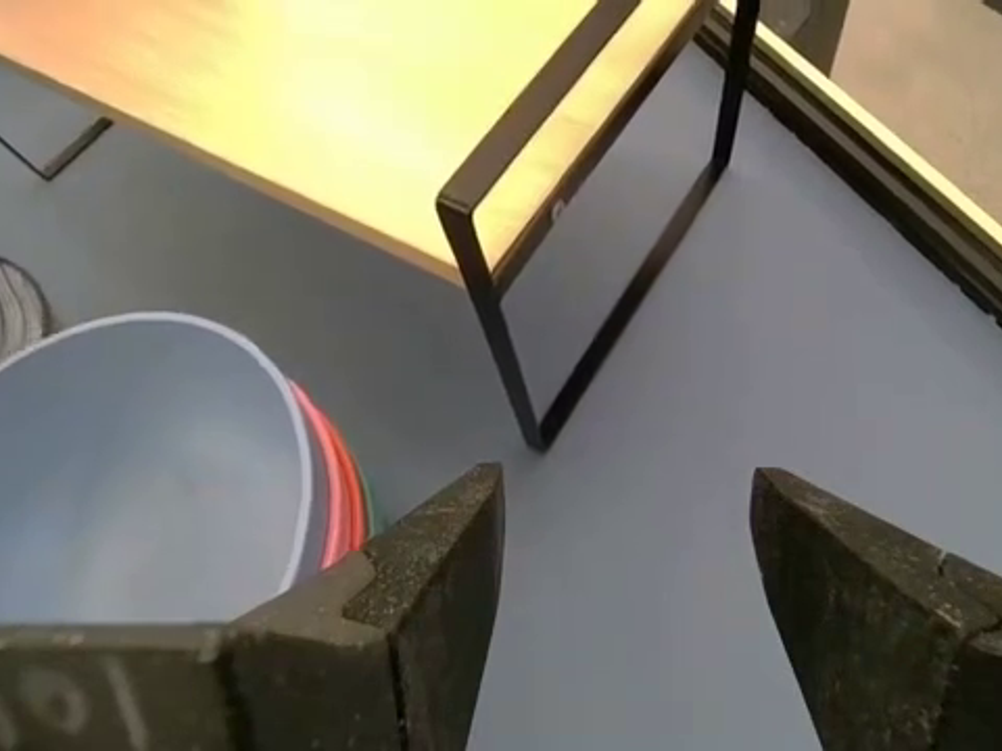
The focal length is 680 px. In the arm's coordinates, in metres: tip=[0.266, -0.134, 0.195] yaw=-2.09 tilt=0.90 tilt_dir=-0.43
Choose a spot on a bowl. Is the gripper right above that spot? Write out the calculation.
Bowl: at (107, 489)
Going straight down, the gripper lands at: (649, 671)
Error right in the picture ≈ -0.205 m
Error up in the picture ≈ 0.057 m
Picture right, in the arm's axes = (cos(yaw), sin(yaw)) = (cos(-2.09), sin(-2.09)) = (-0.496, -0.868)
Picture up, in the arm's axes = (-sin(yaw), cos(yaw)) = (0.868, -0.496)
Move = error right * picture right + error up * picture up = -0.205 * (-0.496, -0.868) + 0.057 * (0.868, -0.496) = (0.151, 0.150) m
Target = tip + move = (0.266, -0.134) + (0.151, 0.150) = (0.417, 0.016) m
Distance to move = sqrt(0.151^2 + 0.150^2) = 0.213 m
Lined up (within 0.02 m)? 0.213 >= 0.02, so no
